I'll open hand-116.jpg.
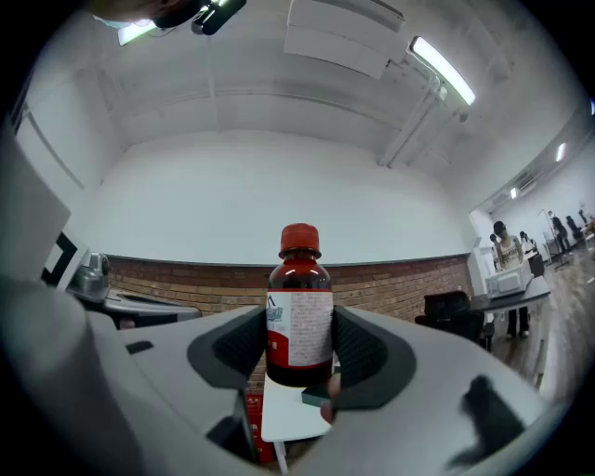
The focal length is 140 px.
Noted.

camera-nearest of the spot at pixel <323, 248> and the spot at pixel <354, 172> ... the spot at pixel <323, 248>
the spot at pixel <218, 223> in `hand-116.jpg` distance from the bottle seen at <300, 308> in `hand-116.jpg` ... 105.4 cm
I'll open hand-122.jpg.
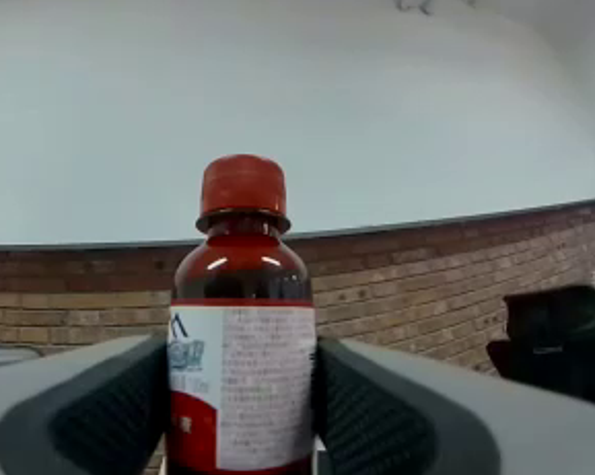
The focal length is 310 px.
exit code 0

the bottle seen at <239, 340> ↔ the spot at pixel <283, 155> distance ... 105.9 cm
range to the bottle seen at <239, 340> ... 9.4 cm
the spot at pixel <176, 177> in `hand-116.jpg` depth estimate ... 104.2 cm
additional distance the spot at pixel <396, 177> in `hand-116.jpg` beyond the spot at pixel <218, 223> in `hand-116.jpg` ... 74.7 cm
